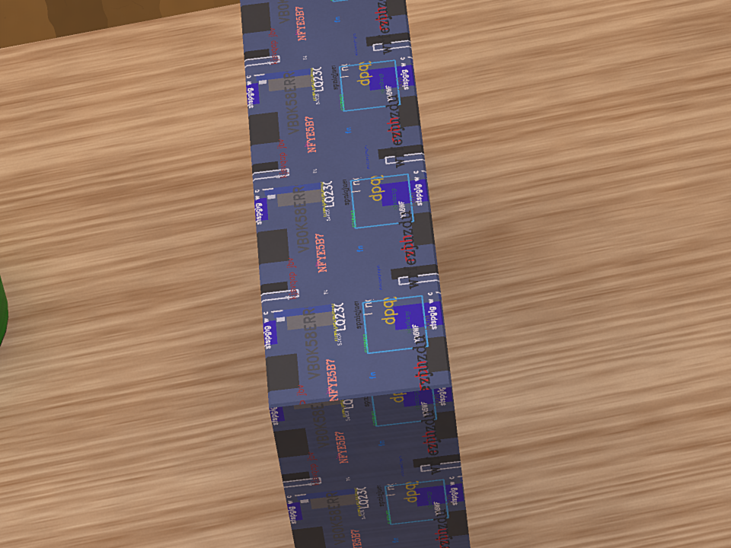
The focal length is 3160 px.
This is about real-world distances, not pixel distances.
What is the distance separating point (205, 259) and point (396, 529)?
0.282 m

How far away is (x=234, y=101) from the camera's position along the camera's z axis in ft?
4.386

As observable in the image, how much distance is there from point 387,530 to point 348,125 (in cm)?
13.5

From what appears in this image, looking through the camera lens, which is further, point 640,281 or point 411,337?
point 640,281

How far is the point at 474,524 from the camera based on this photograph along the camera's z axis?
118.3 cm

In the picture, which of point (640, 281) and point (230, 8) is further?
point (230, 8)

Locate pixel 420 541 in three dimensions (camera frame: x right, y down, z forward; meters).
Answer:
(0.018, 0.087, 1.031)

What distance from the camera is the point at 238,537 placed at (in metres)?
1.189

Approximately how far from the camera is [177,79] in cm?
134.8

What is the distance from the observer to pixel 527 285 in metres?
1.256

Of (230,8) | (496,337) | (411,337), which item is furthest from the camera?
(230,8)

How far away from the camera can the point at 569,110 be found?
131.6 centimetres

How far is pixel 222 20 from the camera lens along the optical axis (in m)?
1.369

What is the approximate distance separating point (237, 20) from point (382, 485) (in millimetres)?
408

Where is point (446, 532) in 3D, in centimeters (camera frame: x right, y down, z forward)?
(2.6, 8.4, 102.8)

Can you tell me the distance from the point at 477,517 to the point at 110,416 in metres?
0.154

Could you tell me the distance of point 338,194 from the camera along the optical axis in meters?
1.025

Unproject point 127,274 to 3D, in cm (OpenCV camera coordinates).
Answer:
(-9.6, 0.0, 127.9)

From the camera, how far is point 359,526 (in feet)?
3.352

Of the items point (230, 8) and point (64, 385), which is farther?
point (230, 8)

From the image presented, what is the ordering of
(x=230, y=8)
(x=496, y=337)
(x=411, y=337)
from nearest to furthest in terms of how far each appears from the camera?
(x=411, y=337), (x=496, y=337), (x=230, y=8)

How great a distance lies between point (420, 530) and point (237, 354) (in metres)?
0.237

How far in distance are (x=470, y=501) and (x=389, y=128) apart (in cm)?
20.2
